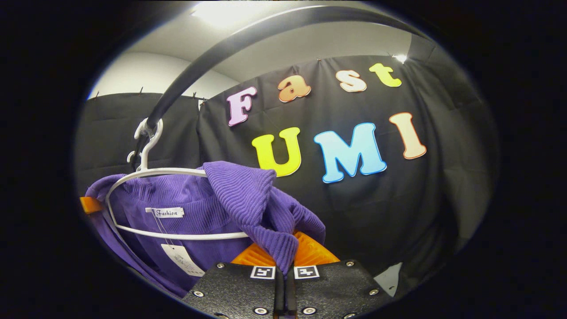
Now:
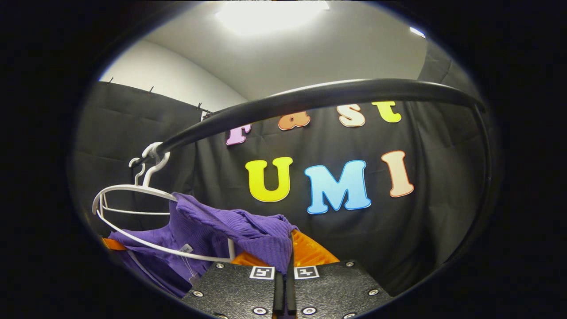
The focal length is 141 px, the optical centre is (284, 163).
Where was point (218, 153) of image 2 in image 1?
[222, 136]
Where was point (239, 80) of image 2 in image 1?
[229, 65]
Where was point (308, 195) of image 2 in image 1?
[321, 163]
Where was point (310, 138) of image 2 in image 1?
[314, 106]
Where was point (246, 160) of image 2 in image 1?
[252, 137]
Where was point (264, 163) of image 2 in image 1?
[270, 137]
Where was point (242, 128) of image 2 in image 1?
[242, 107]
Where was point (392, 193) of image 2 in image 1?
[406, 155]
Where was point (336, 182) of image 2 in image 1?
[348, 146]
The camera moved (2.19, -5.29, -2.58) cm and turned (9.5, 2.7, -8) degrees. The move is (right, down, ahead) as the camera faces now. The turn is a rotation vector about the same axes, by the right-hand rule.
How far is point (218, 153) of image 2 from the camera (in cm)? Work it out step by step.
Same point in image 1: (222, 136)
Lens distortion: too large to triangulate
Depth ≈ 105.0 cm
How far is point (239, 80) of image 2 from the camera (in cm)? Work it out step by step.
Same point in image 1: (229, 65)
Lens distortion: too large to triangulate
Depth ≈ 224.7 cm
